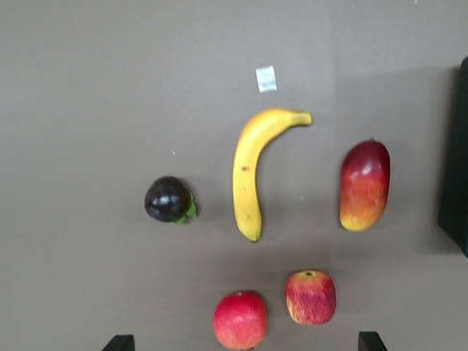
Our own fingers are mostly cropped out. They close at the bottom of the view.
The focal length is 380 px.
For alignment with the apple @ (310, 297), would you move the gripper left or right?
Looks like right.
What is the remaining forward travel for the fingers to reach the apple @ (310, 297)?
The apple @ (310, 297) is 329 mm ahead.
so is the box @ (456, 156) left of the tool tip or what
No
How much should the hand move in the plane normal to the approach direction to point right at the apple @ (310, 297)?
The gripper should go 59 mm to the right and 97 mm down.
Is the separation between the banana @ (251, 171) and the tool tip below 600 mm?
Yes
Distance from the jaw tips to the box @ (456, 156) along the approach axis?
Approximately 317 mm.
